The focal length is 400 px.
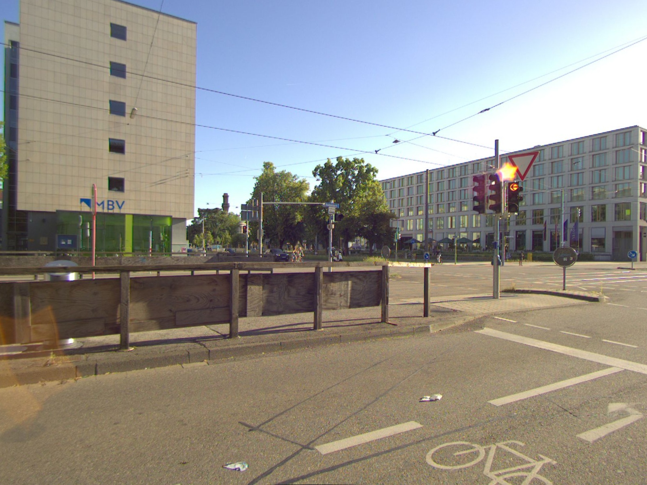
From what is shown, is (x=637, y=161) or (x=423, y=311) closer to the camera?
(x=423, y=311)

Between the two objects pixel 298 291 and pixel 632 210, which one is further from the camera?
pixel 632 210

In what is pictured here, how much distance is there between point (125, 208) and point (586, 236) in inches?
3143

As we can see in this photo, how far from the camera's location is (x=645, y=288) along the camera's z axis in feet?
47.7

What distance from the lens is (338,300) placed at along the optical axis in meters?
6.77

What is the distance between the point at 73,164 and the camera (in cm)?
3367

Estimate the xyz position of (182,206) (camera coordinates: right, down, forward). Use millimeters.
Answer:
(-13676, -3372, 38448)

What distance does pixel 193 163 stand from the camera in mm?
39000

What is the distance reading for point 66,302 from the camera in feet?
15.4

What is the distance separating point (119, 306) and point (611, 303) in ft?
38.5

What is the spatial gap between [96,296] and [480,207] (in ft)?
32.6

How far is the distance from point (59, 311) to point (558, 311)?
9644 millimetres

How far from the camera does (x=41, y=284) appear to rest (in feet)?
14.9

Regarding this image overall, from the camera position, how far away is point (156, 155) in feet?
122

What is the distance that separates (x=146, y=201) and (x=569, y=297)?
34.9 m

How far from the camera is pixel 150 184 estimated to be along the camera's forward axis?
36.9 meters

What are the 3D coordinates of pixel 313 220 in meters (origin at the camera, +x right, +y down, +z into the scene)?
(-1.93, -3.89, 72.53)

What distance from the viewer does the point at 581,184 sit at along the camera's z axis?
78.0 m

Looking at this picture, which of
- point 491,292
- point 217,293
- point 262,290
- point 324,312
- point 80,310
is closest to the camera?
point 80,310

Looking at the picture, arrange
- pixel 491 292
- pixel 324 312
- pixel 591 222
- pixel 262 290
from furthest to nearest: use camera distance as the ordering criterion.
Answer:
pixel 591 222, pixel 491 292, pixel 324 312, pixel 262 290

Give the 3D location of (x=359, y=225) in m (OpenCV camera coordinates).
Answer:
(5.60, -2.56, 61.96)

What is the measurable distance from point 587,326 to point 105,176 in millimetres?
37345
